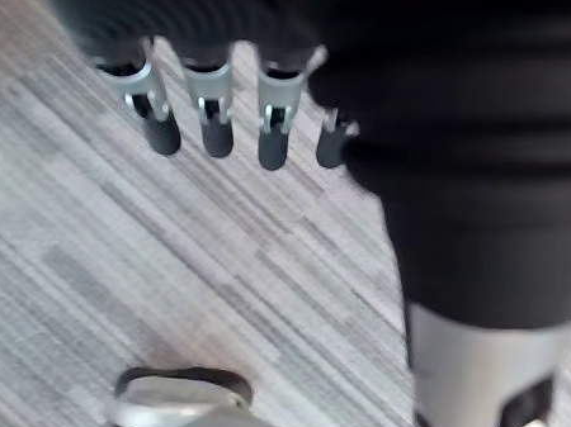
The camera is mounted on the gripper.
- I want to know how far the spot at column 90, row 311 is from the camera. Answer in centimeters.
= 48.3
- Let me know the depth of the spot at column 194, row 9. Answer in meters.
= 0.081
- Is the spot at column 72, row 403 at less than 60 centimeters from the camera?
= Yep.
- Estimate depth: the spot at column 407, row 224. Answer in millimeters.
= 75
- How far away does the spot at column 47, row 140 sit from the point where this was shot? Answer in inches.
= 20.7
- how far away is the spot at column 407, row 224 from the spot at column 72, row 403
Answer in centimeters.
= 52.7
